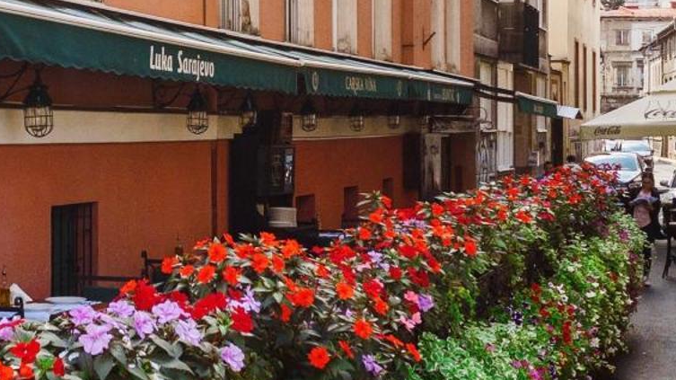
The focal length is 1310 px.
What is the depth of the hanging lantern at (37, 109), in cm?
832.8
